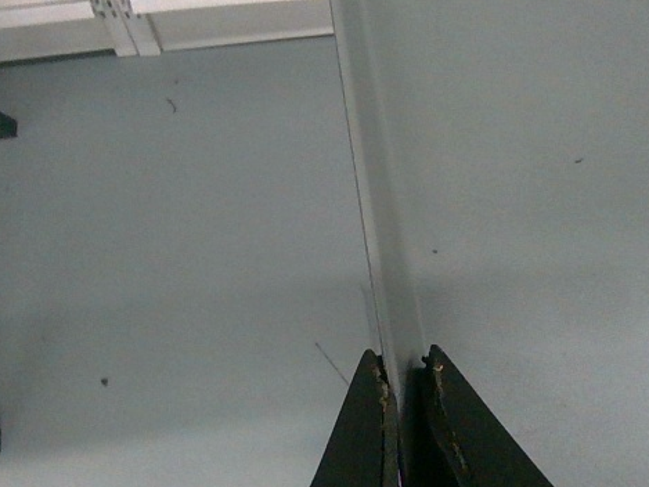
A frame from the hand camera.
- How far apart, point to point, are the surface at x=447, y=306 and the surface at x=419, y=101?
(1) 5.0 centimetres
(2) 2.7 centimetres
(3) 9.4 centimetres
(4) 17.6 centimetres
- (1) 5.0 centimetres
- Using depth, how far is the surface at x=390, y=155 from the surface at x=419, y=305?
(1) 6.9 centimetres
(2) 3.5 centimetres
(3) 4.9 centimetres
- (2) 3.5 centimetres
- What distance separates the surface at x=403, y=311 from the surface at x=515, y=2?
(1) 5.2 centimetres
(2) 9.4 centimetres
- (2) 9.4 centimetres
- Guess how far the surface at x=419, y=101 is from the lens.
(1) 20.5 centimetres
(2) 32.2 centimetres
(3) 8.3 centimetres
(4) 13.0 centimetres
- (4) 13.0 centimetres
- how far away is the surface at x=515, y=2 from the camera in this shot
(1) 3.8 centimetres
(2) 7.2 centimetres
(3) 2.0 centimetres
(4) 13.8 centimetres
- (4) 13.8 centimetres
- What's the z-distance of the surface at x=390, y=155 from the camera?
(1) 7.0 centimetres
(2) 12.2 centimetres
- (2) 12.2 centimetres
